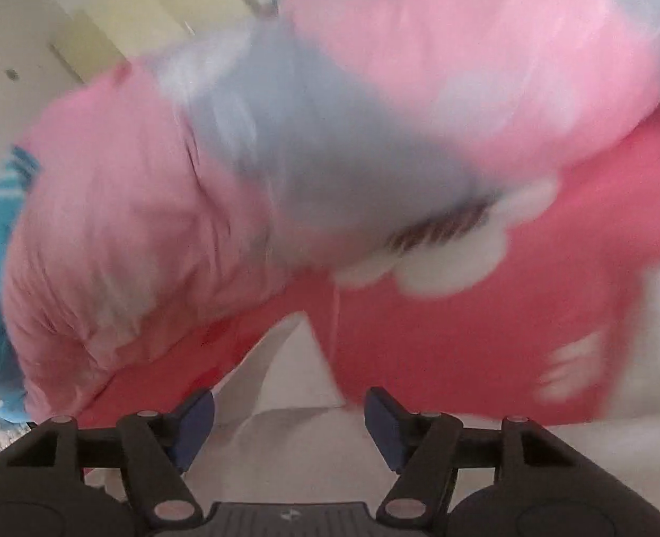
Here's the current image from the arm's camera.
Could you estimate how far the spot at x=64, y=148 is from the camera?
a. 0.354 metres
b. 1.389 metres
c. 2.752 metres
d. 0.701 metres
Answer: a
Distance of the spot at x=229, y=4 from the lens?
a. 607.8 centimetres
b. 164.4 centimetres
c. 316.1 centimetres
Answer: b
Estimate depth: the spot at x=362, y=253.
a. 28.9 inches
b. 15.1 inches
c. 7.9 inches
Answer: b
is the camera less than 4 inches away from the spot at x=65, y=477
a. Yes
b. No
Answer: a
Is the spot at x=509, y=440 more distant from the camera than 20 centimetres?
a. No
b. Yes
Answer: a
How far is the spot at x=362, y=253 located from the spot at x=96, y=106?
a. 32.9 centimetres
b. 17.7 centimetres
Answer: a
